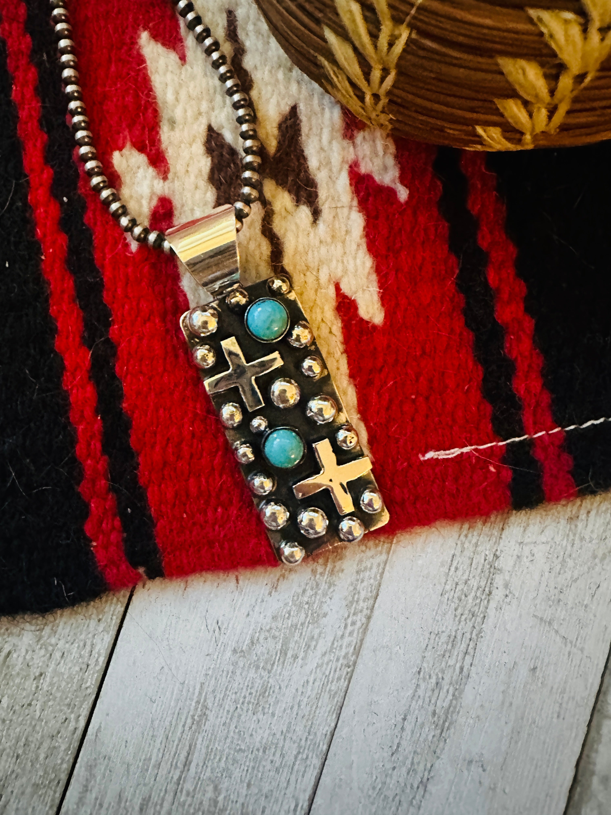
**What does the silver pendant at (274,398) measure lengthwise?
A) 60 millimeters
B) 86 millimeters**
A) 60 millimeters

**How broad is the silver bail?**
14 millimeters

**How much is the width of the silver cross at (332,477)?**
14 millimeters

**gripper aperture needed for the silver pendant at (274,398)?**
20 millimeters

**How far from the camera would you say the silver bail is?
A) 85 millimeters
B) 169 millimeters
C) 21 millimeters
D) 42 millimeters**
B) 169 millimeters

